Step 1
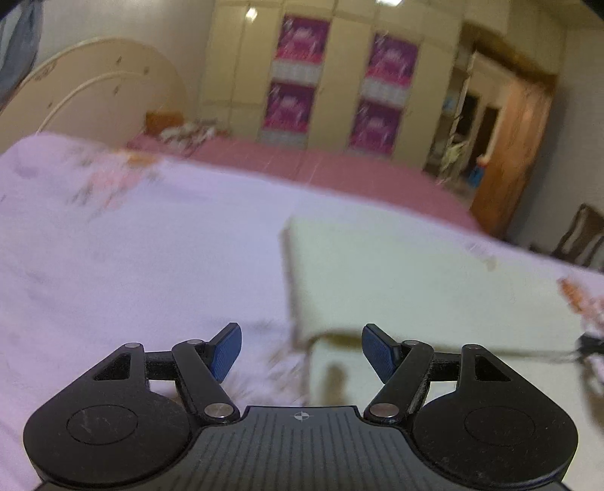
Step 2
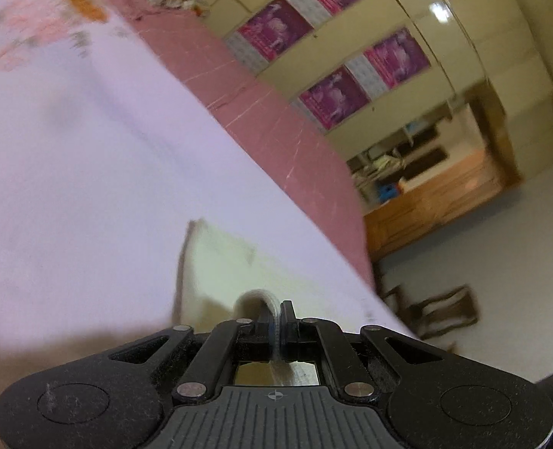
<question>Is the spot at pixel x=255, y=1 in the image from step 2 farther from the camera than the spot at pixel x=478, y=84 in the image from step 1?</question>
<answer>No</answer>
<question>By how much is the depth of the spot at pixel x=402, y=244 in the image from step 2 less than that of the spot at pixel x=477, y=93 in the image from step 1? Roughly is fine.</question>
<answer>1.3 m</answer>
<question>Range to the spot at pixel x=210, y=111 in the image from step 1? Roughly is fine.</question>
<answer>2.1 m</answer>
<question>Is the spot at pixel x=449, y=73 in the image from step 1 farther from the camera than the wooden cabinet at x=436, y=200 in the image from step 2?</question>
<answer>No</answer>
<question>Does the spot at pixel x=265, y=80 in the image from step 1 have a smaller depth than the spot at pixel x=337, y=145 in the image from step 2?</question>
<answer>Yes</answer>
